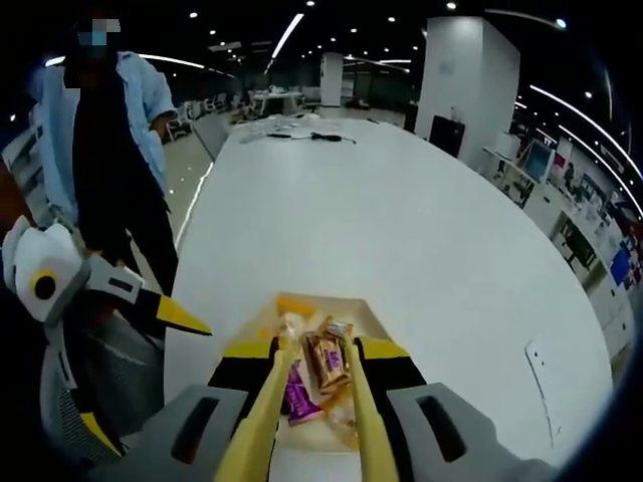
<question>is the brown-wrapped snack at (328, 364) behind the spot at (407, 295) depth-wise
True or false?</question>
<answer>false</answer>
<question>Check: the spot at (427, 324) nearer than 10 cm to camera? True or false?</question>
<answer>false</answer>
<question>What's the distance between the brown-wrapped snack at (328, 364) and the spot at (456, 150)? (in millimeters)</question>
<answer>2677 mm</answer>
